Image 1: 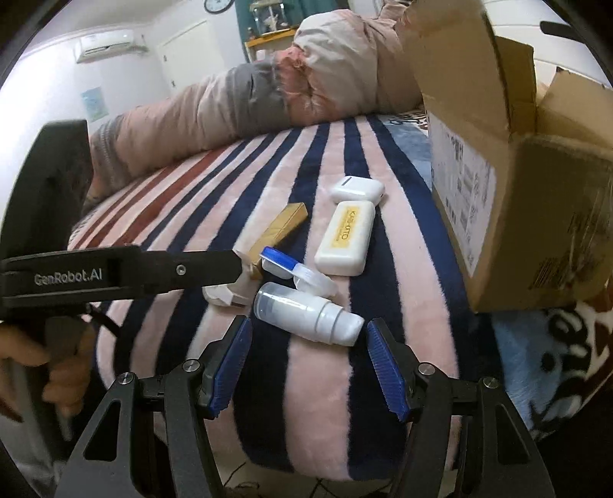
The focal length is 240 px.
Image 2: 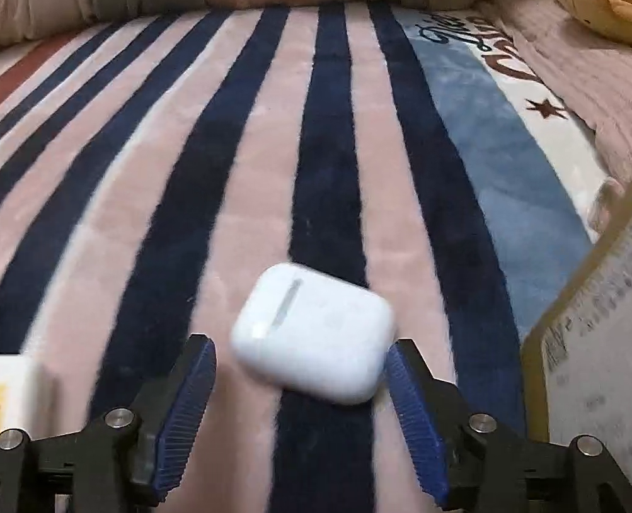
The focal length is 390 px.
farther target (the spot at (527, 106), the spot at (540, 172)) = the spot at (527, 106)
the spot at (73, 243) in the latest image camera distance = 15.7 centimetres
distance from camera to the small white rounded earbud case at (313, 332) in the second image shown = 12.1 centimetres
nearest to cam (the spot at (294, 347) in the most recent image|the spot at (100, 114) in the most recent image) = the spot at (294, 347) in the most recent image
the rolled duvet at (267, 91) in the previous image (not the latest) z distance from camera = 48.4 centimetres
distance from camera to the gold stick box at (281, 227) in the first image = 19.8 centimetres
